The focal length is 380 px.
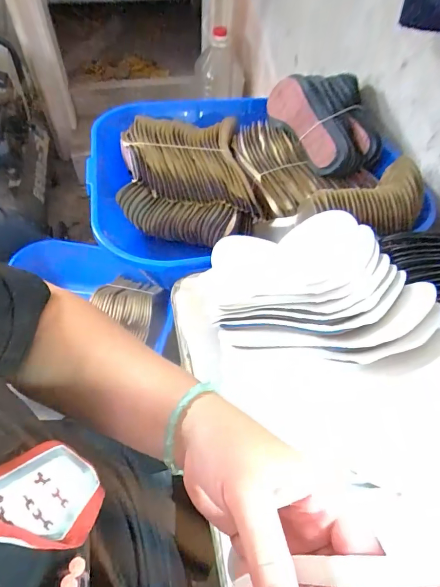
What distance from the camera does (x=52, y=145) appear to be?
1.67m

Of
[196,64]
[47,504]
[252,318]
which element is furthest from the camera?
[196,64]

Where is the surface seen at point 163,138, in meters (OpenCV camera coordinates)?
(-0.116, -0.317, 0.771)

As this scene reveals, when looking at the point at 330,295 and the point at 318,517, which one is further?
the point at 330,295

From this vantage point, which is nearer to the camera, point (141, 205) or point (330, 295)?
point (330, 295)

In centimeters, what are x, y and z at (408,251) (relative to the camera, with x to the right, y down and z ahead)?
(24.5, -5.5, 48.9)

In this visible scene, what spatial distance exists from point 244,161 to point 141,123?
0.735 feet

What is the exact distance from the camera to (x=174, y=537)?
40.9 cm

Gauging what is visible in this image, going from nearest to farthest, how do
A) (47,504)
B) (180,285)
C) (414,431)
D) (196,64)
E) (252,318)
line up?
1. (47,504)
2. (414,431)
3. (252,318)
4. (180,285)
5. (196,64)

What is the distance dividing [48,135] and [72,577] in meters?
1.80

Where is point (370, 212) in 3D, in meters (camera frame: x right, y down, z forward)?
(0.243, -0.130, 0.605)

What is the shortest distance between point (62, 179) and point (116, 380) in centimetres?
171.9

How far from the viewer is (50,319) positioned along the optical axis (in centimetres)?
32.9

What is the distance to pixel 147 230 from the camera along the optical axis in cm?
73.5

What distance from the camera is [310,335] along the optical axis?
0.44 meters

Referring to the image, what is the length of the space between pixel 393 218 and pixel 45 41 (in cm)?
154.3

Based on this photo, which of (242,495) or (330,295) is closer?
(242,495)

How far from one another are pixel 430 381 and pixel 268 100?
69.1cm

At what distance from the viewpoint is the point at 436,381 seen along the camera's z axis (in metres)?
0.38

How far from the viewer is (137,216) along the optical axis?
2.412 feet

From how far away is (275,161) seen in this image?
2.541 ft

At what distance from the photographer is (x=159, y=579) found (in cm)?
35.1

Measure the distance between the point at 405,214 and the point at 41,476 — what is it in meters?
0.63
